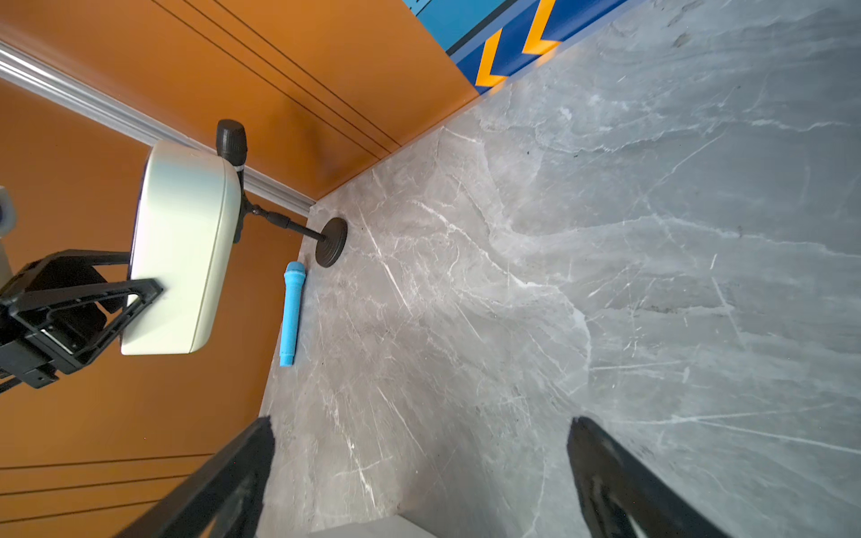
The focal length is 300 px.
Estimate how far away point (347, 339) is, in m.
0.560
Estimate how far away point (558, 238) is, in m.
0.330
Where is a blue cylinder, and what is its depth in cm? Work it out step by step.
Location: (294, 275)
Endpoints: (289, 365), (295, 262)
Apparent size = sqrt((295 - 289)^2 + (365 - 262)^2) = 103 px
True size: about 23.0 cm
Distance = focal length * true size / apparent size = 300 * 23.0 / 103 = 67.0 cm
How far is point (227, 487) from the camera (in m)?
0.071
